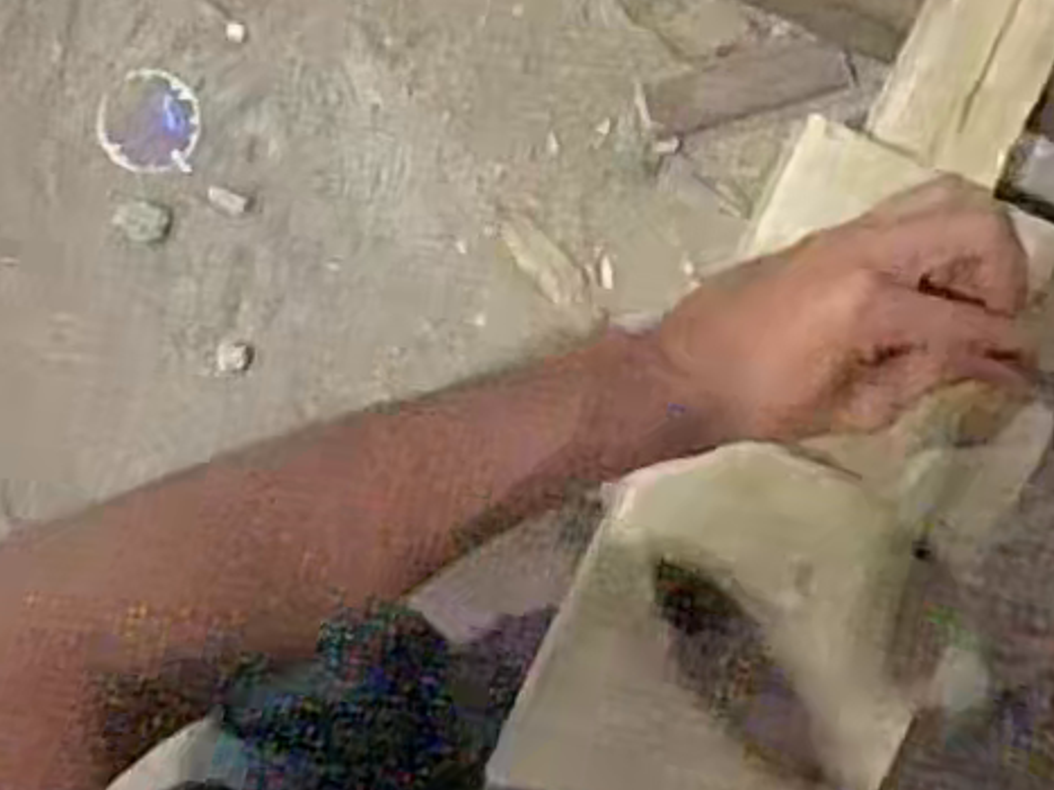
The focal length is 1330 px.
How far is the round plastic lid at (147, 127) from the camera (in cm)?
71.4
